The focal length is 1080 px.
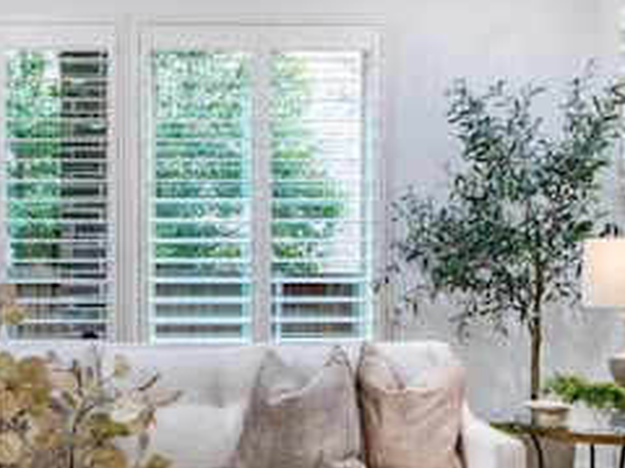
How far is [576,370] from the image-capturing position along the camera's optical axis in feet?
17.3

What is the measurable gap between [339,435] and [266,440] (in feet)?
0.78

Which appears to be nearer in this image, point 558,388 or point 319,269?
point 558,388

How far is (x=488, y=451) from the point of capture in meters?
3.41

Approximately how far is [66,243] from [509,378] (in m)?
2.18

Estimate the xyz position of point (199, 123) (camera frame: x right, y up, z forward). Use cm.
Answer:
(-53, 51, 501)

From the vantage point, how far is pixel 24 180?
4.90m

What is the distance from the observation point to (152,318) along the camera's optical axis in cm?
496

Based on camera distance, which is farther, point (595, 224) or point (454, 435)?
point (595, 224)

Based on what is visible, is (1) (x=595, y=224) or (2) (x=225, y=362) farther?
(1) (x=595, y=224)

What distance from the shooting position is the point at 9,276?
193 inches

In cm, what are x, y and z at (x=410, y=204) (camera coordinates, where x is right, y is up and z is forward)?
(45, 14, 515)

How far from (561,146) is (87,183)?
2106 millimetres

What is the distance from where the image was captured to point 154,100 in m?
5.01

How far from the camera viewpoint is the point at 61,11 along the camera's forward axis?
16.4 feet

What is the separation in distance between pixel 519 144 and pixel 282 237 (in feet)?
3.71

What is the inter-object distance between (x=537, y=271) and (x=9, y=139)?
2.44 meters

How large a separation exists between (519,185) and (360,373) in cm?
138

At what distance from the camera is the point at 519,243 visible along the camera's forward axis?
4676 millimetres

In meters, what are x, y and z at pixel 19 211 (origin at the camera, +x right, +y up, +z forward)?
(-1.36, 0.10, 4.89)

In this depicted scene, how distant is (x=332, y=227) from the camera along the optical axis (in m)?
5.09
